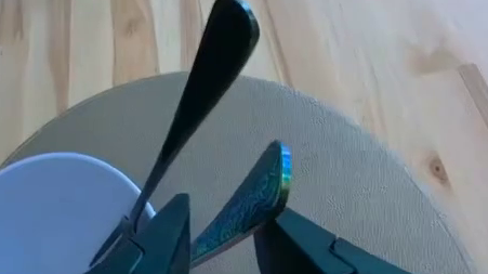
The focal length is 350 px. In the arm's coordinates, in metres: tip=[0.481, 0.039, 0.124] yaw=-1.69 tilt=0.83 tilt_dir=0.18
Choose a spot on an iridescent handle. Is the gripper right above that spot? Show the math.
Iridescent handle: at (248, 206)
Spot straight below the gripper: (229, 211)
Offset right in the picture ~ 0.010 m
Offset up in the picture ~ -0.004 m
Picture right, in the arm's axes = (cos(yaw), sin(yaw)) = (cos(-1.69), sin(-1.69)) = (-0.119, -0.993)
Picture up, in the arm's axes = (-sin(yaw), cos(yaw)) = (0.993, -0.119)
Move = offset right * picture right + offset up * picture up = 0.010 * (-0.119, -0.993) + (-0.004) * (0.993, -0.119) = (-0.005, -0.009) m
Target = tip + move = (0.481, 0.039) + (-0.005, -0.009) = (0.476, 0.030) m
Distance to move = sqrt((-0.005)**2 + (-0.009)**2) = 0.010 m
Lined up (within 0.02 m)? 0.010 < 0.02, so yes
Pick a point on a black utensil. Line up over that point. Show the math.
Black utensil: at (195, 102)
Spot straight below the gripper: (229, 211)
Offset right in the picture ~ -0.008 m
Offset up in the picture ~ 0.035 m
Picture right, in the arm's axes = (cos(yaw), sin(yaw)) = (cos(-1.69), sin(-1.69)) = (-0.119, -0.993)
Picture up, in the arm's axes = (-sin(yaw), cos(yaw)) = (0.993, -0.119)
Move = offset right * picture right + offset up * picture up = -0.008 * (-0.119, -0.993) + 0.035 * (0.993, -0.119) = (0.036, 0.004) m
Target = tip + move = (0.481, 0.039) + (0.036, 0.004) = (0.517, 0.043) m
Distance to move = sqrt(0.036**2 + 0.004**2) = 0.036 m
Lined up to begin with (within 0.02 m)? 0.036 >= 0.02, so no
